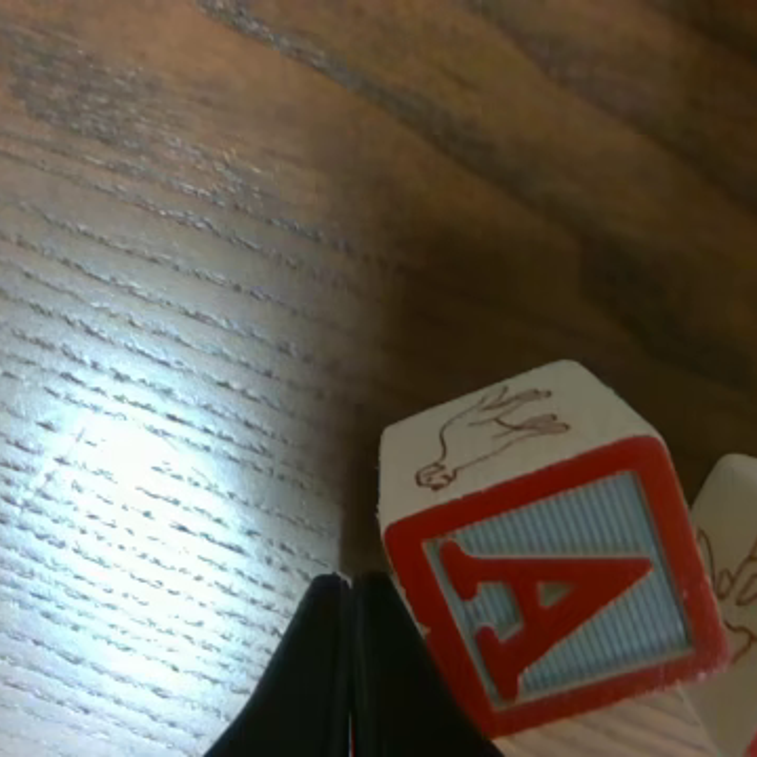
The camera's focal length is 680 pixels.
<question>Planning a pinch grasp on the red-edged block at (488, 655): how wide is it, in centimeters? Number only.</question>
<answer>3.0</answer>
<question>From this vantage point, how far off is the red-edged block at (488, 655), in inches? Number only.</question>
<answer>2.9</answer>
